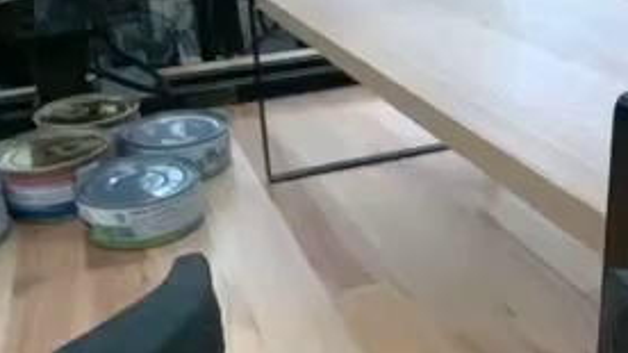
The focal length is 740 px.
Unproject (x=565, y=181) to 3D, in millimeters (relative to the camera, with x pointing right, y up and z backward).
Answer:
(69, -1, -197)

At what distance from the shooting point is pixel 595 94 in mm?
265

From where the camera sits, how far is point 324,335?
15.29 inches

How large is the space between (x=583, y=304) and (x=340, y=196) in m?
0.203

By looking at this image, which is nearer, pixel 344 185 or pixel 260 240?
pixel 260 240

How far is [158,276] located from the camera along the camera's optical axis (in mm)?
455

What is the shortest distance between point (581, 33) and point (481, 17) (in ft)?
0.197

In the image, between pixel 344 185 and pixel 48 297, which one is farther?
pixel 344 185

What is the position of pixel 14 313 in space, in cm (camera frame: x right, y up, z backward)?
(-17.0, -7.8, -43.0)

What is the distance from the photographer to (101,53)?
0.777m

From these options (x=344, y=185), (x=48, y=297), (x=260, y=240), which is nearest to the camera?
(x=48, y=297)

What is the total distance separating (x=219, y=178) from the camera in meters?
0.591

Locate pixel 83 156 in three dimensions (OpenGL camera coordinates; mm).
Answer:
(-165, 15, -539)

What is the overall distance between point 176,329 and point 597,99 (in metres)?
0.217

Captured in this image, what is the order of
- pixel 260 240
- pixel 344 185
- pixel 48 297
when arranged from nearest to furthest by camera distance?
1. pixel 48 297
2. pixel 260 240
3. pixel 344 185

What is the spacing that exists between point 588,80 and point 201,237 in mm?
295

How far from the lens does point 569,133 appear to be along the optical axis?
230 millimetres

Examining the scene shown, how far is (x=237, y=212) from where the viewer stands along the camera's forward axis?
532 millimetres

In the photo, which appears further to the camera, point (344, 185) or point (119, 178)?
point (344, 185)

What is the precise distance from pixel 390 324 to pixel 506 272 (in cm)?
8.6

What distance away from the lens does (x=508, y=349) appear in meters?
0.364

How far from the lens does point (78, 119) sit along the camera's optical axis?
0.628 metres

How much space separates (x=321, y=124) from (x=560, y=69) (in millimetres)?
405
